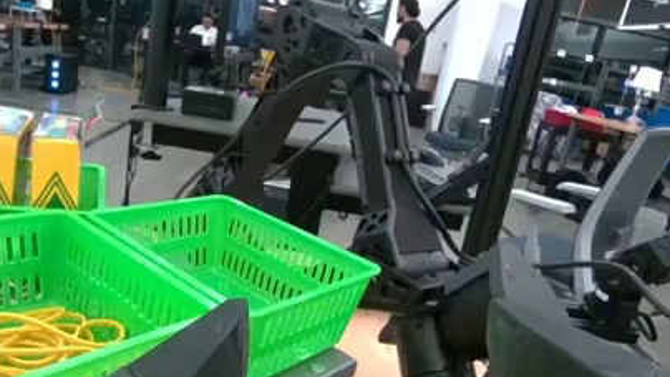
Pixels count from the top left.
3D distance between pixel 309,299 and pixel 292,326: 17 millimeters.
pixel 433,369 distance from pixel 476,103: 4832 millimeters.
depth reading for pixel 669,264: 761 millimeters.
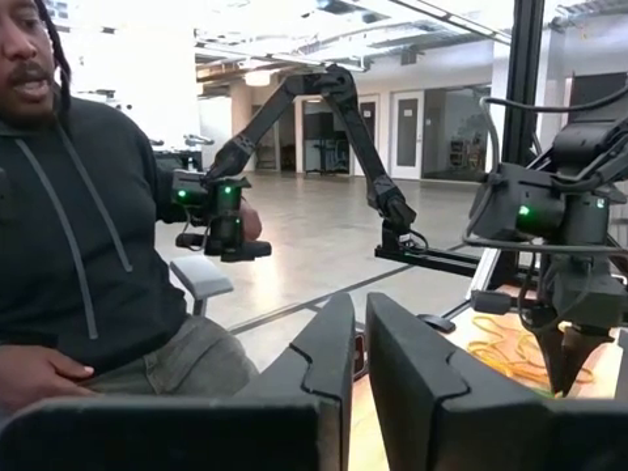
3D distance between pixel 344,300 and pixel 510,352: 500 millimeters.
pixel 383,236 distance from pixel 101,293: 609 millimeters.
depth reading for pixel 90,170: 553 millimeters.
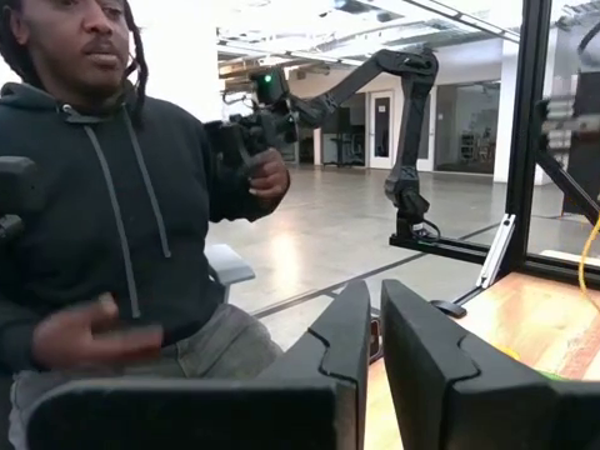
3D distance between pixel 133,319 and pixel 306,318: 2065 millimeters.
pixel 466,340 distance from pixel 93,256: 553 millimeters.
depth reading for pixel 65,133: 531 millimeters.
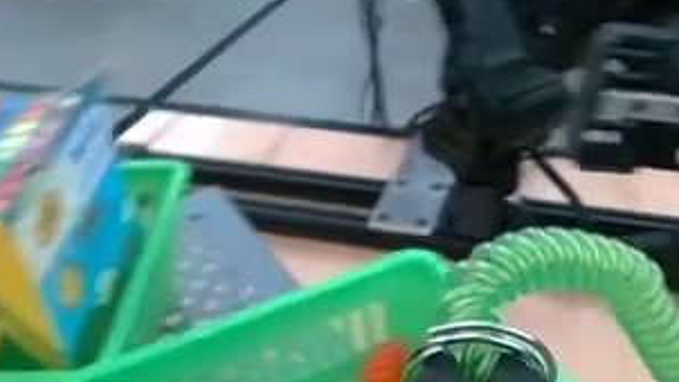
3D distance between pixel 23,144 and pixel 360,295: 104 millimeters.
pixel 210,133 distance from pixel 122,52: 2694 millimeters.
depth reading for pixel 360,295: 220 millimeters.
